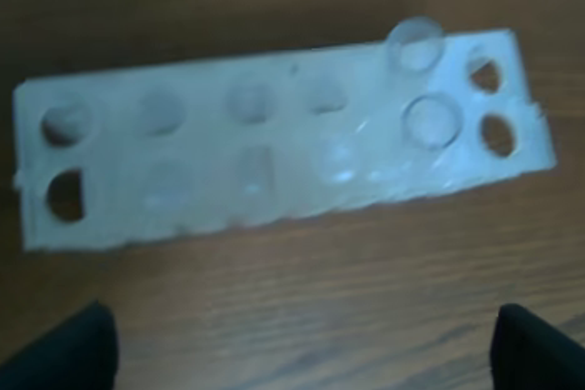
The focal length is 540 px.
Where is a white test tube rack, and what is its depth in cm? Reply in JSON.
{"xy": [277, 154], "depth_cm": 18.8}
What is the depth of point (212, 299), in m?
0.258
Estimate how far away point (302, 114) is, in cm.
19.1
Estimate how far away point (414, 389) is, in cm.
26.0
